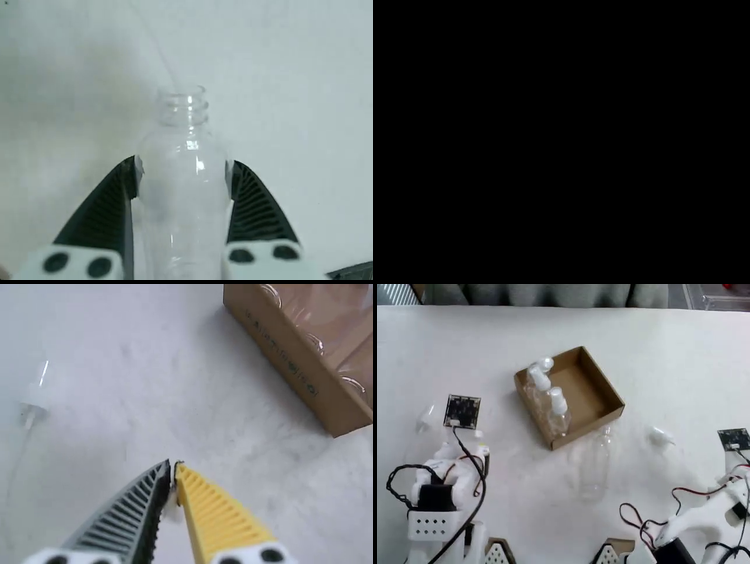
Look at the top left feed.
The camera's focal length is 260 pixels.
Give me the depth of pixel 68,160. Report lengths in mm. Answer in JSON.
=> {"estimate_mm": 155}
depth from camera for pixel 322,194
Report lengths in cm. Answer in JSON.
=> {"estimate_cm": 20.5}
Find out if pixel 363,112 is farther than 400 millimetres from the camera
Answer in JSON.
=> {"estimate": false}
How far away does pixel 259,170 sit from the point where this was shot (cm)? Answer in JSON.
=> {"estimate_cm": 18.5}
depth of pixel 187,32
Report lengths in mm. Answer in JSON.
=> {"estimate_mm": 147}
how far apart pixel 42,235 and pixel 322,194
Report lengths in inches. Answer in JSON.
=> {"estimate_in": 7.9}
